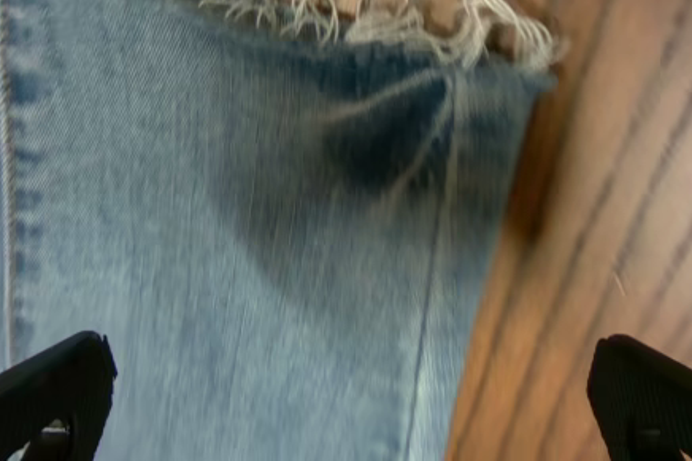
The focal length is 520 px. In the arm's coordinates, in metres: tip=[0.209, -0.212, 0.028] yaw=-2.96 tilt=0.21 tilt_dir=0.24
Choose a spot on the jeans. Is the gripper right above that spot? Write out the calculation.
Jeans: pixel (245, 180)
Going straight down, the gripper lands at: (383, 249)
Offset right in the image ~ -0.036 m
Offset up in the image ~ 0.015 m
Image right, in the arm's axes = (cos(yaw), sin(yaw)) = (cos(-2.96), sin(-2.96)) = (-0.984, -0.181)
Image up, in the arm's axes = (-sin(yaw), cos(yaw)) = (0.181, -0.984)
Move = offset right * image right + offset up * image up = -0.036 * (-0.984, -0.181) + 0.015 * (0.181, -0.984) = (0.038, -0.008) m
New position = tip + move = (0.209, -0.212) + (0.038, -0.008) = (0.247, -0.220) m
Distance to move = sqrt(0.038**2 + (-0.008)**2) = 0.039 m
Lined up (within 0.02 m)? 0.039 >= 0.02, so no
